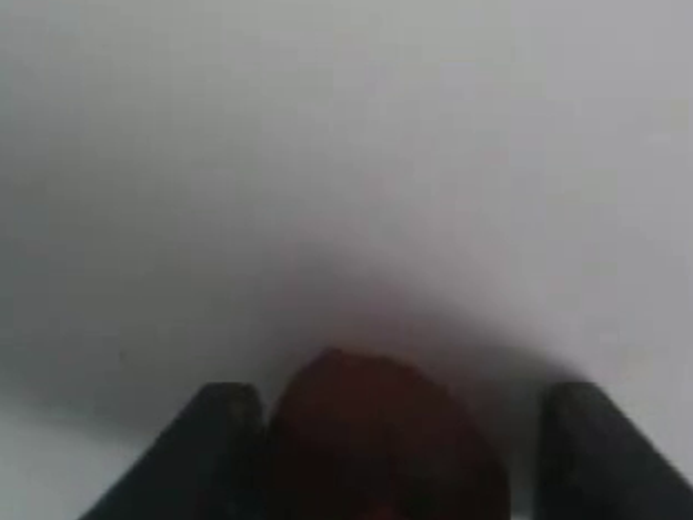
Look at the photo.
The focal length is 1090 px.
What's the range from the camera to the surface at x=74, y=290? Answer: 130 millimetres.
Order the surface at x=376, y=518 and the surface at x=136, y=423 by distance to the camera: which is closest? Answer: The surface at x=376, y=518.
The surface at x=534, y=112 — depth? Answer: 108 millimetres.
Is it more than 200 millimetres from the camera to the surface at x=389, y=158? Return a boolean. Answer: False
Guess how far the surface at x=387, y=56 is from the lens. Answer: 110 millimetres.
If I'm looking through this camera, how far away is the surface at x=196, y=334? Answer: 129 millimetres.
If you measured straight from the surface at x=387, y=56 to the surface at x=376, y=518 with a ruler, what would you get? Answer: 45 millimetres.
